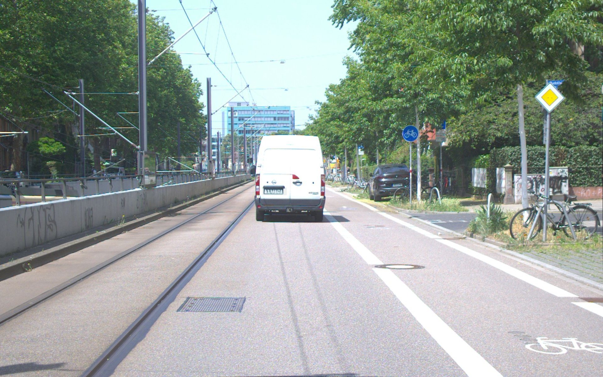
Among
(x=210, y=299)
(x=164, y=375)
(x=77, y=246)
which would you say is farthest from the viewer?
(x=77, y=246)

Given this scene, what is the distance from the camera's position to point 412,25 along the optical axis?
4031 cm

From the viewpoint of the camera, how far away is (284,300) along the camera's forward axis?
12.6m

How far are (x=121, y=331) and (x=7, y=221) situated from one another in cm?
726

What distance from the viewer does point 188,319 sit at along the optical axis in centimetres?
1103

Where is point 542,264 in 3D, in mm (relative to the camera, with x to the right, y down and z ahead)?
(3947, 1283, 17508)

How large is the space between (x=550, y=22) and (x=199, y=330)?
47.6ft

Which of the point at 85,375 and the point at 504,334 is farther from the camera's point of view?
the point at 504,334

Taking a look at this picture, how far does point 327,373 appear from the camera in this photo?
8.13 m

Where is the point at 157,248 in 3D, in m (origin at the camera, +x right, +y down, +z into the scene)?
(-2.67, 1.19, 20.27)

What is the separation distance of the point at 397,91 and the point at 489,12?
20164 millimetres

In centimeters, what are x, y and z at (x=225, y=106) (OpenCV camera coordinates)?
(-458, -485, 6680)

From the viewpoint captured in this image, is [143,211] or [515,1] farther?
[143,211]

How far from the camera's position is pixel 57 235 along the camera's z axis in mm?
20177

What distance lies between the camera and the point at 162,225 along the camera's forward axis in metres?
28.8

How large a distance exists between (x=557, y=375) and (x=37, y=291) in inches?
296

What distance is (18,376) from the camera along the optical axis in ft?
25.8

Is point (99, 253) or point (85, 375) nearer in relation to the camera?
point (85, 375)

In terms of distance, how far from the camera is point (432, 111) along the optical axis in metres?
39.1

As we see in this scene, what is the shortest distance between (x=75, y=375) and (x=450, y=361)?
9.56 ft

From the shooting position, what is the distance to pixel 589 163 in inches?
1571

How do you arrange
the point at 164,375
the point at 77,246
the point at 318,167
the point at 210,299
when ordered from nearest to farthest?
the point at 164,375
the point at 210,299
the point at 77,246
the point at 318,167

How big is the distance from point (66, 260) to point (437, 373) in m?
11.2
